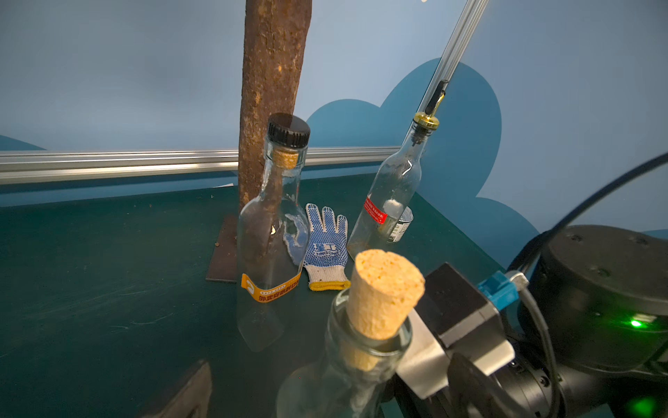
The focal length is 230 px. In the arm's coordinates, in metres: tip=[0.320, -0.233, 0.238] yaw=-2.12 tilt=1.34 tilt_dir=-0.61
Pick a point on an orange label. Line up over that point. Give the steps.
Orange label: at (272, 293)
Where the gripper would land: below the picture
Offset right in the picture ~ -0.029 m
Offset up in the picture ~ 0.091 m
Picture right, in the arm's axes = (cos(yaw), sin(yaw)) = (cos(-2.12), sin(-2.12)) = (-0.522, -0.853)
Picture up, in the arm's axes = (-sin(yaw), cos(yaw)) = (0.853, -0.522)
Move = offset right * picture right + offset up * picture up = -0.029 * (-0.522, -0.853) + 0.091 * (0.853, -0.522) = (0.093, -0.023) m
New position = tip + move = (0.320, -0.233) + (0.093, -0.023) = (0.413, -0.256) m
Distance to move = sqrt(0.093**2 + (-0.023)**2) = 0.096 m
Already lined up (within 0.02 m)? 0.096 >= 0.02, so no
